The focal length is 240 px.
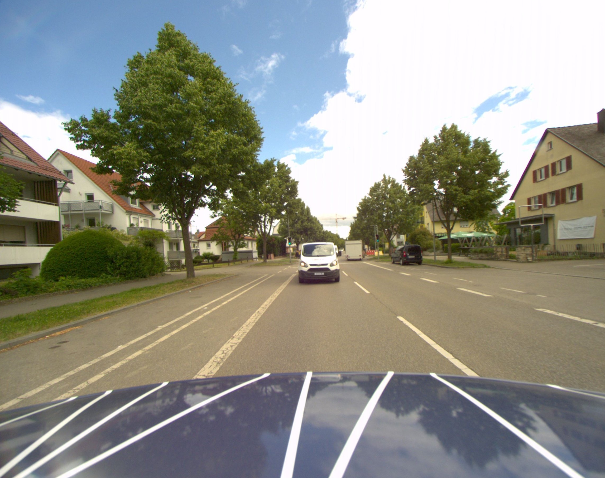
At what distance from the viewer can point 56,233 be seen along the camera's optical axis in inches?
668

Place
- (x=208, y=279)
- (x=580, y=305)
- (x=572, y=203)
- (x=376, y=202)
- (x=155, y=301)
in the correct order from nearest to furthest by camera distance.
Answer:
(x=580, y=305)
(x=155, y=301)
(x=208, y=279)
(x=572, y=203)
(x=376, y=202)

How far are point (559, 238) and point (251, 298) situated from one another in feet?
91.7

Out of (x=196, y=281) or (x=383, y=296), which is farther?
(x=196, y=281)

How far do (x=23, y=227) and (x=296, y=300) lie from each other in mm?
19814

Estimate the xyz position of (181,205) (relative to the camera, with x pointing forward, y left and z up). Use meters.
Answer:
(12.00, 5.86, 1.58)

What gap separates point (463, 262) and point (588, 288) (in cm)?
1256

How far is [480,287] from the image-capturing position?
9.29m

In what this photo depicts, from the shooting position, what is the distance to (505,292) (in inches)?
318

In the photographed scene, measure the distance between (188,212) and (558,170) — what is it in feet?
100

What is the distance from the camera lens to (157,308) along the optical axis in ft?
25.3

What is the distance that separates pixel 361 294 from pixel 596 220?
74.5 feet

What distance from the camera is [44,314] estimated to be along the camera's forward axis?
262 inches

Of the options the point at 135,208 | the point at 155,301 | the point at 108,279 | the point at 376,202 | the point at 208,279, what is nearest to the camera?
the point at 155,301

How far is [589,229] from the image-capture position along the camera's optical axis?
18.3 m

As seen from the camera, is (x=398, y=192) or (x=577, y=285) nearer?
(x=577, y=285)

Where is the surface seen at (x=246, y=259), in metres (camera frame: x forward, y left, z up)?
(32.55, 7.45, -2.76)

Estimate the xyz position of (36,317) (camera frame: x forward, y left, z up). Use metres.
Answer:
(6.43, 6.95, -2.08)

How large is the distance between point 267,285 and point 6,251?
14.9 metres

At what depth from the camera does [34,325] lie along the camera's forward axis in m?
5.74

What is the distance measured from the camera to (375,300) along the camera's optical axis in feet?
25.1

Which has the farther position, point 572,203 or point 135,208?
point 135,208

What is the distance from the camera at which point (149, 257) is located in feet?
45.9
